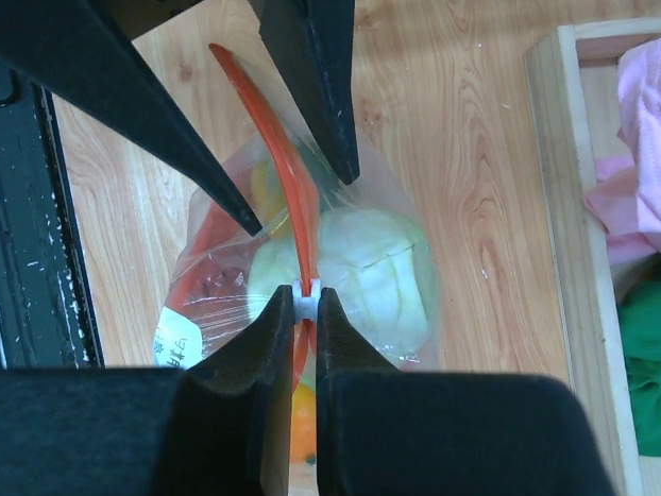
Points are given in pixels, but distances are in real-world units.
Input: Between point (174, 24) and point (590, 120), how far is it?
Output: Measured in 3D, the distance from point (590, 120) to point (174, 24) is 0.407 m.
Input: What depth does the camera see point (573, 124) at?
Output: The camera is separated from point (573, 124) by 0.353 m.
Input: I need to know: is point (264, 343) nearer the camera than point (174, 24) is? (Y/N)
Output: Y
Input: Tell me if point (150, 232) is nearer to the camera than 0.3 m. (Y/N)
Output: N
